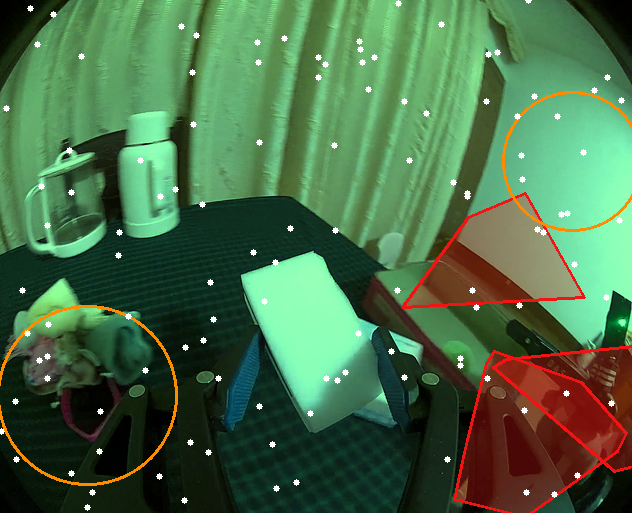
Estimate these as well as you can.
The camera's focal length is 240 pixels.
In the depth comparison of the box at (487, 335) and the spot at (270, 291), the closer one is the spot at (270, 291).
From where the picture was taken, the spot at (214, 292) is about thirty-two centimetres away.
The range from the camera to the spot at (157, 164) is thirty-three centimetres.
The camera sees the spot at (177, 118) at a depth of fifty centimetres.
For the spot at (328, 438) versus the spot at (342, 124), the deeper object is the spot at (342, 124).
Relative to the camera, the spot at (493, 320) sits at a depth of thirty-two centimetres.
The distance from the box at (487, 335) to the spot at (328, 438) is thirty-one centimetres.
